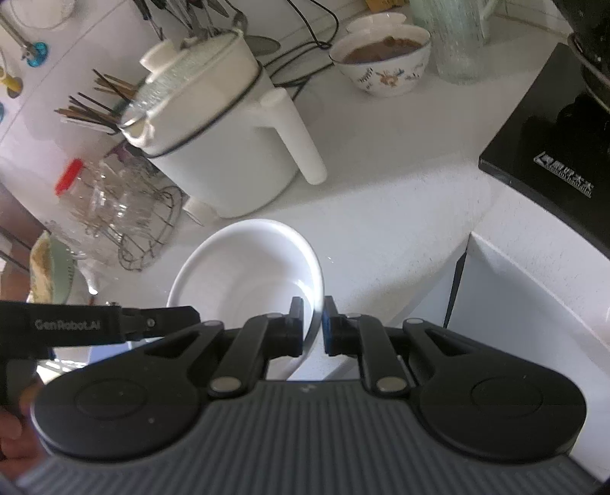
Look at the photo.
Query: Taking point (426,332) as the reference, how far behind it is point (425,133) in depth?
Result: 223mm
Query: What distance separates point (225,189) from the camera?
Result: 303mm
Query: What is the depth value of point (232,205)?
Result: 327mm
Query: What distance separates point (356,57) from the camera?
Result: 371mm
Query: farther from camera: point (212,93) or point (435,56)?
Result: Point (435,56)
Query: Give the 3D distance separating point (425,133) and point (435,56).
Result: 154mm
